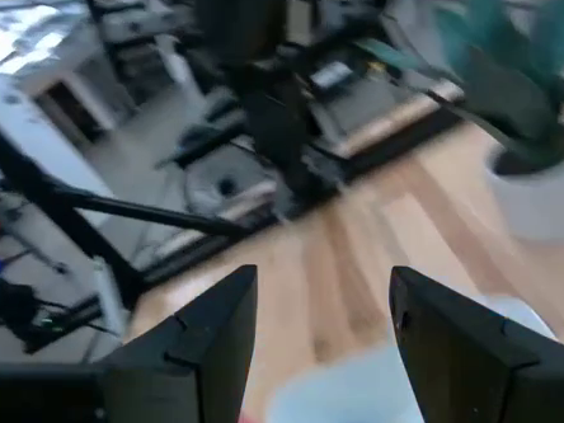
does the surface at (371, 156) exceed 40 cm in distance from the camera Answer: yep
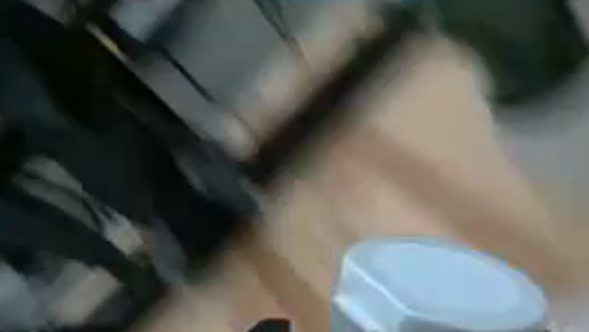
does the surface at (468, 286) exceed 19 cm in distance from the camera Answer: nope
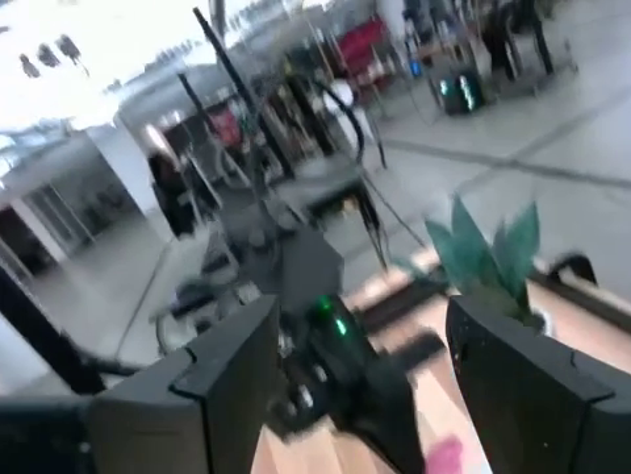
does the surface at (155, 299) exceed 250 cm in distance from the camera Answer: yep
